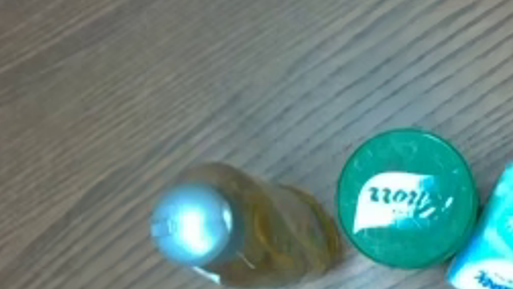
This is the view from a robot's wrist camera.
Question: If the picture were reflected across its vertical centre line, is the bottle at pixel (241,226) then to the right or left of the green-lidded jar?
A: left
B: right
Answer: B

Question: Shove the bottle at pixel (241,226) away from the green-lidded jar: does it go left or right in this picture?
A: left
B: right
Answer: A

